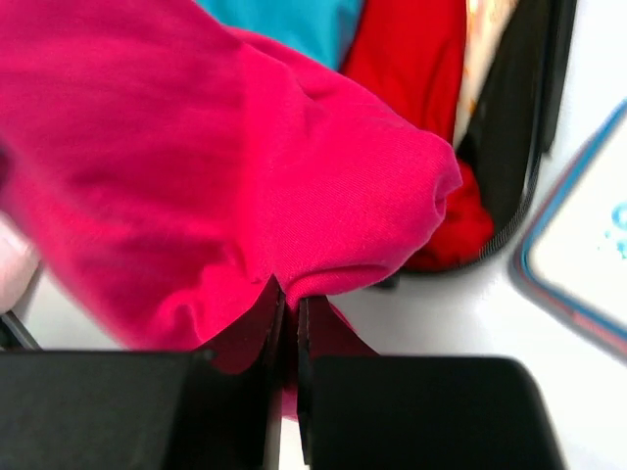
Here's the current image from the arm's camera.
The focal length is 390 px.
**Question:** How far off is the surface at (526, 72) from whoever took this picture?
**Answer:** 22.9 centimeters

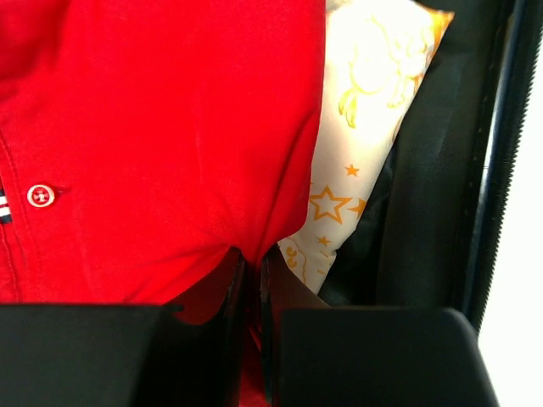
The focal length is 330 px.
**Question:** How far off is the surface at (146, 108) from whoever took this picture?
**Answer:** 17.1 centimeters

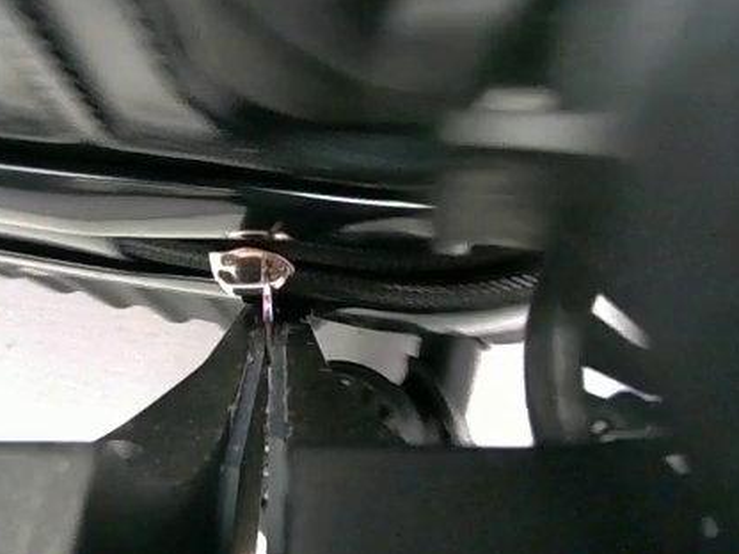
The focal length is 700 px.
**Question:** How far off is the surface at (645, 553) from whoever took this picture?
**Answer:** 3.1 centimeters

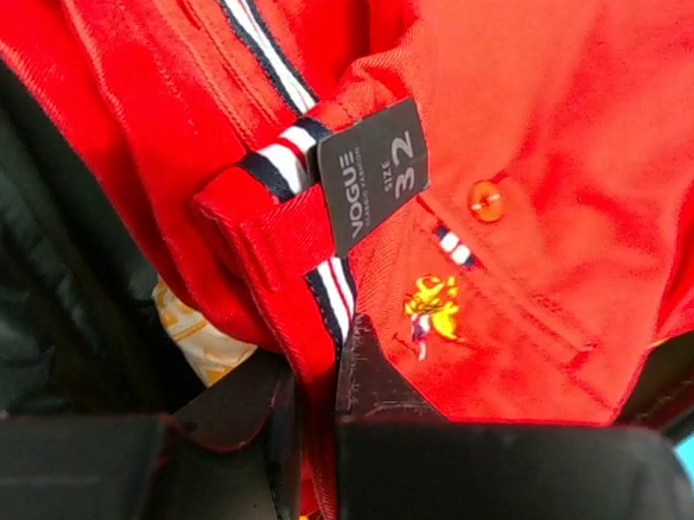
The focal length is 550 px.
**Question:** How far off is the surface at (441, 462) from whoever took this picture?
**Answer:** 3.2 centimeters

